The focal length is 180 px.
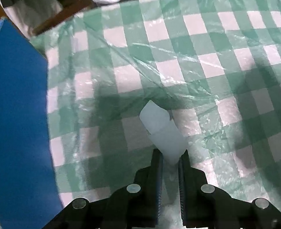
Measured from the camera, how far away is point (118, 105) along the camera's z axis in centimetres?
20.6

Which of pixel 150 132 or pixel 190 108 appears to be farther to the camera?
pixel 190 108

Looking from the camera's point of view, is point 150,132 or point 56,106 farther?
point 56,106

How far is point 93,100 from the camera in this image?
20.4 centimetres

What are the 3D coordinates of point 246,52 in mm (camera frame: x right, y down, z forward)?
(156, -93, 219)

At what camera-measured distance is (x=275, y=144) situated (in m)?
0.185

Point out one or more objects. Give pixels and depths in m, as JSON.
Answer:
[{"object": "open blue box", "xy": [16, 115], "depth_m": 0.147}, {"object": "table", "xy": [198, 52], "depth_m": 0.223}]

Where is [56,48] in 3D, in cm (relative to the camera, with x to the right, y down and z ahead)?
(-13.0, -9.5, 23.5)

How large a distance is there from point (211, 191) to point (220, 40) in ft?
0.744

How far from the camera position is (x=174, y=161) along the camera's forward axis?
0.370 feet

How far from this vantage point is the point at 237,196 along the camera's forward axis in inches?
6.87

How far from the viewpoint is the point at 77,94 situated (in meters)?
0.204

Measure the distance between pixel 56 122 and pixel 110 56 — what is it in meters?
0.110

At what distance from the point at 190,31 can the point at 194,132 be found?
5.62 inches

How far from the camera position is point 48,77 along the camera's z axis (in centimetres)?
23.0

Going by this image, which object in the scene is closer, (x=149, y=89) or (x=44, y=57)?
(x=149, y=89)

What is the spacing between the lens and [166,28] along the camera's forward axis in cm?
23.0

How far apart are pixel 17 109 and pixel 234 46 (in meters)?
0.292
